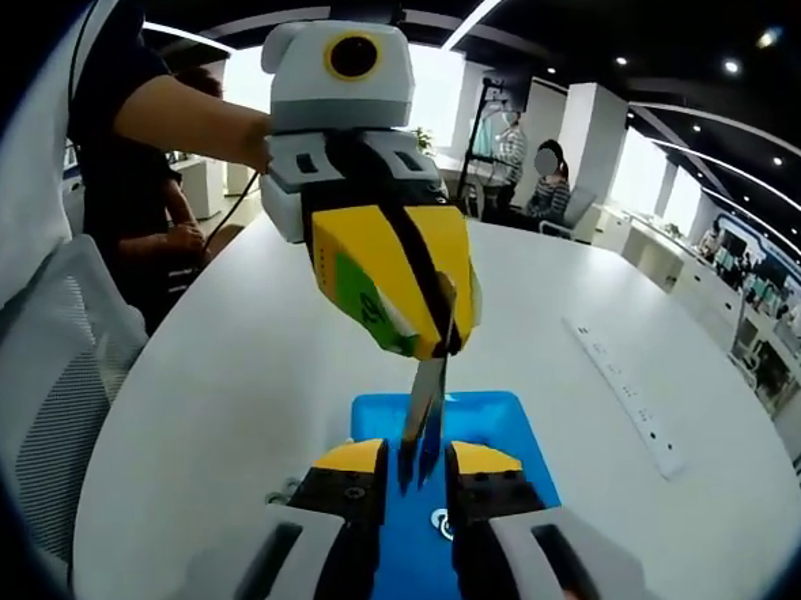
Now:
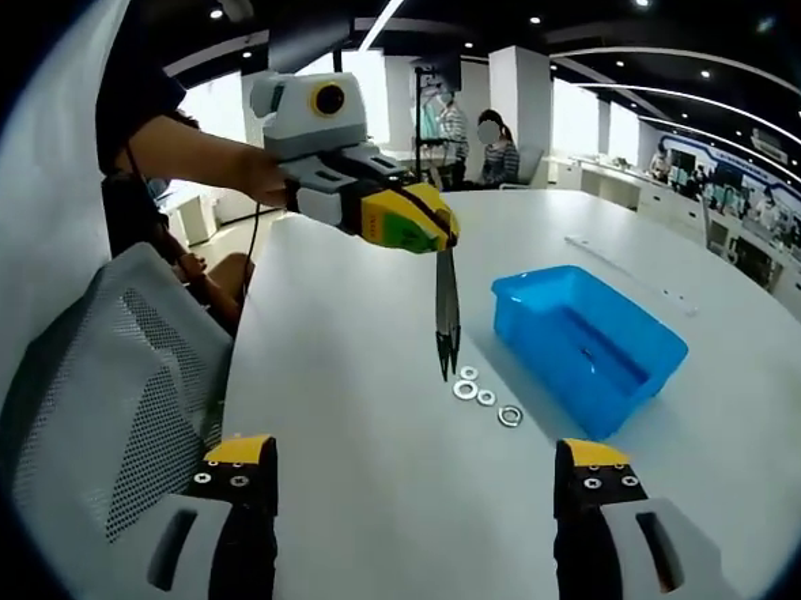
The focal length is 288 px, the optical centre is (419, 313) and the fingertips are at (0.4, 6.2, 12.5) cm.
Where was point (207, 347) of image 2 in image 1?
[122, 343]
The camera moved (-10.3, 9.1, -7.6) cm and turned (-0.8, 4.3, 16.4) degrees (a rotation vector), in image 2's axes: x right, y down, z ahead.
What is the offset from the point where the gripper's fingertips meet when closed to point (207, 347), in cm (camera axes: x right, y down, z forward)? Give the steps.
In image 1: (122, 343)
Lens distortion: too large to triangulate
Depth by eye ≈ 24.3 cm
Right of the camera ≈ -22.4 cm
Down from the camera ≈ 3.6 cm
From the fingertips = (right, down, depth) − fingertips = (-22.4, 3.6, 24.3) − (0.4, 6.2, 12.5) = (-22.8, -2.6, 11.8) cm
Would the fingertips close on that exact spot? no
